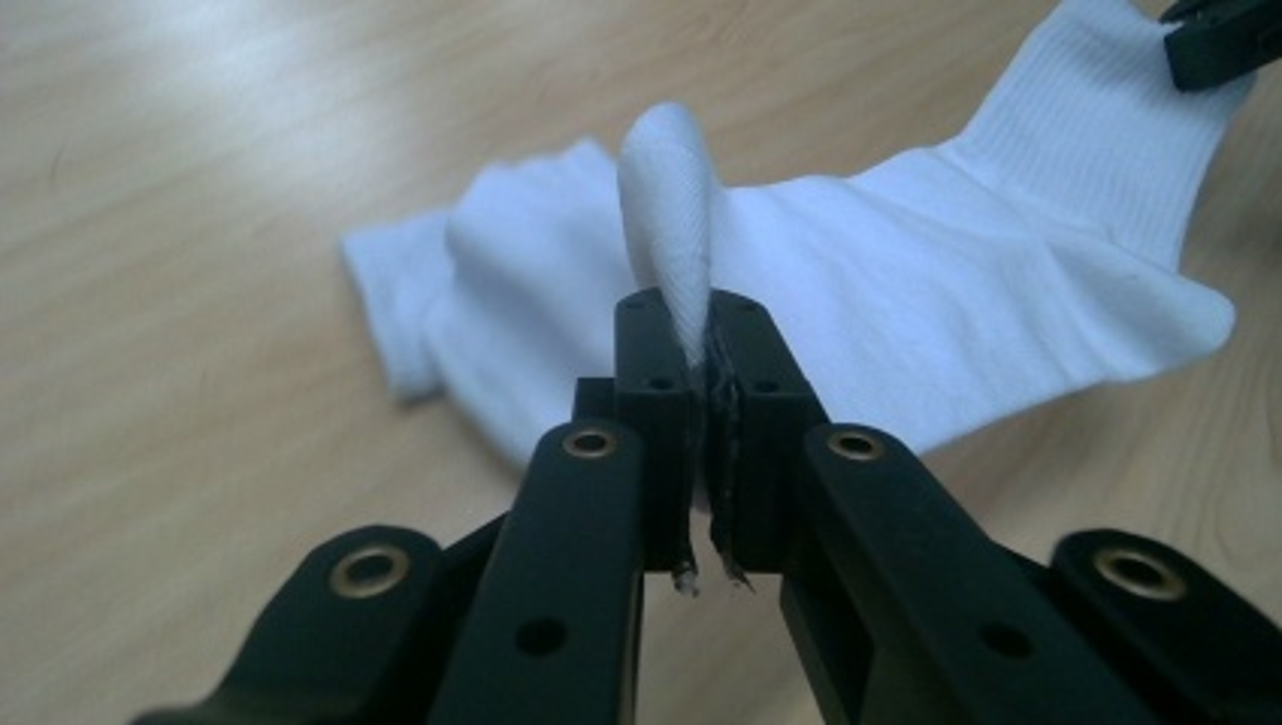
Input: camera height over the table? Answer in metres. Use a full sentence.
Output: The camera is 0.178 m above the table.
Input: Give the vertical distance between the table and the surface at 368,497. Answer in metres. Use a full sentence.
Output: Relative to the table, the height of the surface at 368,497 is 0.000 m.
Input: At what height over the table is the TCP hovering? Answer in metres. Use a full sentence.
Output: The tool tip's height over the table is 0.083 m.
